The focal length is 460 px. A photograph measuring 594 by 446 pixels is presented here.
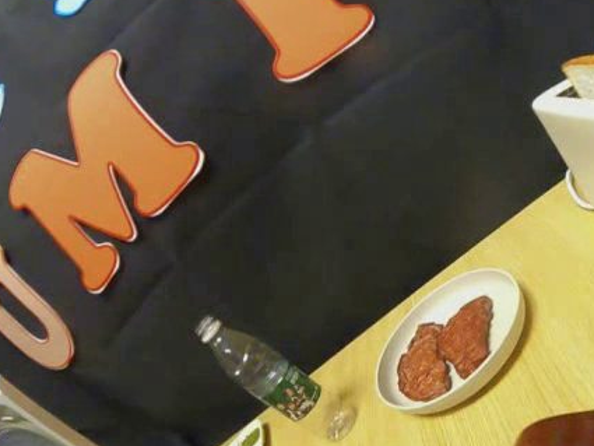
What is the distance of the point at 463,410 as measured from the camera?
0.353 m

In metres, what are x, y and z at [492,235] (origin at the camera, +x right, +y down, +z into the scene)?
(0.279, 0.019, 0.595)

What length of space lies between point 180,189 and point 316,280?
0.895ft

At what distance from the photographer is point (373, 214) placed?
2.142 ft

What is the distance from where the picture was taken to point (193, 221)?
0.710 metres

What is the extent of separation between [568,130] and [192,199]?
545mm

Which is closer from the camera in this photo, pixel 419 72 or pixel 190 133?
pixel 419 72

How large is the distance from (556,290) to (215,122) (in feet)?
1.743

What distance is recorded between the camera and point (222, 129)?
2.150 feet

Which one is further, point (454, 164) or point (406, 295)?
point (406, 295)

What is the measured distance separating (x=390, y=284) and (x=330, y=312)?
114 mm

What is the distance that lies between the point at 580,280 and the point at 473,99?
0.339m

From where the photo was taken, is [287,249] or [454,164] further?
[287,249]

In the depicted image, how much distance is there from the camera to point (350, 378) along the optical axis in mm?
603

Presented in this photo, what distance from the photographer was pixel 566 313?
33.7cm

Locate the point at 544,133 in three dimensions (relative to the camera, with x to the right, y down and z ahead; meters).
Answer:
(0.342, -0.156, 0.561)

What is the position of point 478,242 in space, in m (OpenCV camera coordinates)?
(0.275, 0.033, 0.636)

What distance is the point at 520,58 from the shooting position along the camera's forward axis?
0.535 m

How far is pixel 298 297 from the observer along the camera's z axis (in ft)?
2.362

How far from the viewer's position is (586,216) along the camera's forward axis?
1.437ft

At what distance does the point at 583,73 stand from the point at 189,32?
55.3cm
